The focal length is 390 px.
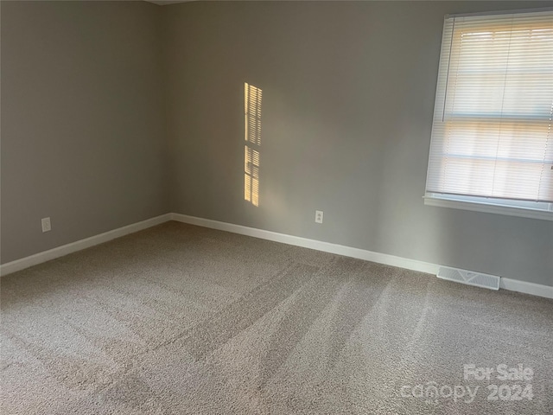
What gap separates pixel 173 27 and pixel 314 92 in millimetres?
1758

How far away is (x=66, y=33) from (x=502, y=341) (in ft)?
12.8

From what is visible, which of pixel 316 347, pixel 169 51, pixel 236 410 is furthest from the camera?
pixel 169 51

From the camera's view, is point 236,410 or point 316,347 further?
point 316,347

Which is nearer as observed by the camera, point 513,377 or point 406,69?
point 513,377

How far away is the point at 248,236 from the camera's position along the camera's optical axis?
4078 millimetres

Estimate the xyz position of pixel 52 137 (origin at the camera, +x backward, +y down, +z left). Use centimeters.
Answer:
(-323, -57, 185)

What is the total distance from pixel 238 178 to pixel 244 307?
1710 mm

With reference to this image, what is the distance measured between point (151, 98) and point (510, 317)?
3759 mm

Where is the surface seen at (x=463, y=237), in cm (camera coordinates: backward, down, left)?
(-311, 24, -148)

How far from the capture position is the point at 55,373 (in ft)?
6.48

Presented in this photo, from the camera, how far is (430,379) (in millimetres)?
1998

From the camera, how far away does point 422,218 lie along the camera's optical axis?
323cm

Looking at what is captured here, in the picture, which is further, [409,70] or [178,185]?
[178,185]

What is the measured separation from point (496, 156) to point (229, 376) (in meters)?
2.38

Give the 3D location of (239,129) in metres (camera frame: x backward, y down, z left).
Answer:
(-3.92, -0.78, 0.37)

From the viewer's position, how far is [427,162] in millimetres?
3115

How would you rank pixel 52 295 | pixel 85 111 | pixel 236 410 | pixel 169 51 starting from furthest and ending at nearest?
pixel 169 51, pixel 85 111, pixel 52 295, pixel 236 410

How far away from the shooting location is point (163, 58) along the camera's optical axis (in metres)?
4.20

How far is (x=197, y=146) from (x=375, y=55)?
6.72 feet

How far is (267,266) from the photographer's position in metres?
3.32

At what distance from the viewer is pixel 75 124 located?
3406 millimetres

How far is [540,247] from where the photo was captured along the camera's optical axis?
9.39 feet
